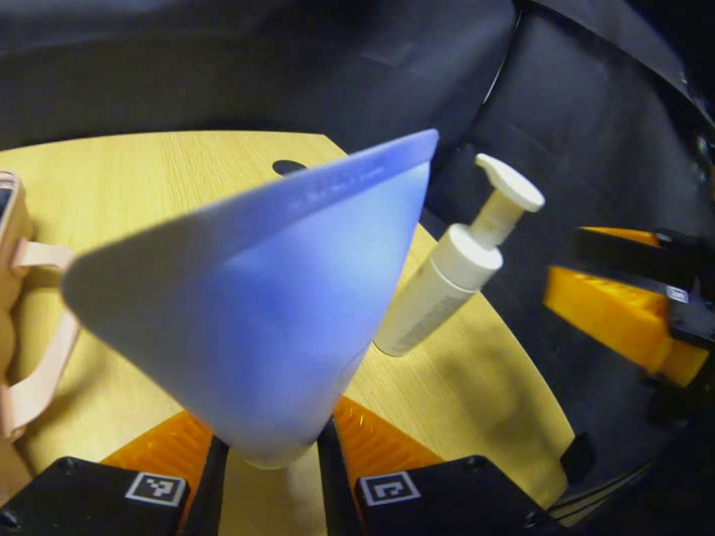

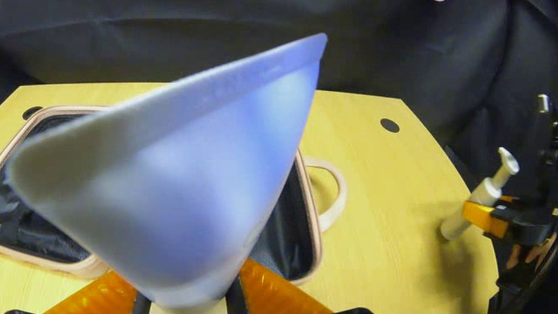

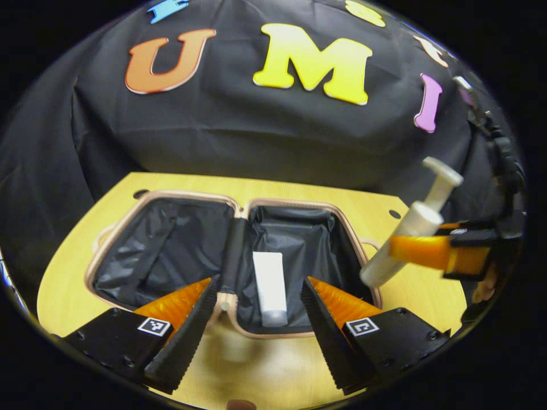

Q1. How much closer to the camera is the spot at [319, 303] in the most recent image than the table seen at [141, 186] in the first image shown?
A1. 18.9 cm

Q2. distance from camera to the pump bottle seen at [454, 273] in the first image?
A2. 19.7 cm

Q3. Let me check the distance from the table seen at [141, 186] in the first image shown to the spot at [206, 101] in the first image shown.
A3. 22.4 cm

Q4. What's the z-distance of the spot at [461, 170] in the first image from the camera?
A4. 73.8 cm

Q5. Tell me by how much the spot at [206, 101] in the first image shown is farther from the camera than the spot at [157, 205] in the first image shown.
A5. 12.0 cm

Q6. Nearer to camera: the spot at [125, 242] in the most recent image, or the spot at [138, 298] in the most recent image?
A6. The spot at [138, 298] in the most recent image

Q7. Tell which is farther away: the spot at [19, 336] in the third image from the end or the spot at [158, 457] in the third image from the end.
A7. The spot at [19, 336] in the third image from the end

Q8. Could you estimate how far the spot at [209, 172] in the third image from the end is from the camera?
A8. 35.5 cm

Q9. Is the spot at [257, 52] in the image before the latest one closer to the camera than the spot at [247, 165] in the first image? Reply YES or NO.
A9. NO

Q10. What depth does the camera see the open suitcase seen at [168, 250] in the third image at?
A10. 27.1 cm

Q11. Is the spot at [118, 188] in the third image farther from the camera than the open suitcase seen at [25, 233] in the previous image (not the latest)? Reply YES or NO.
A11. YES

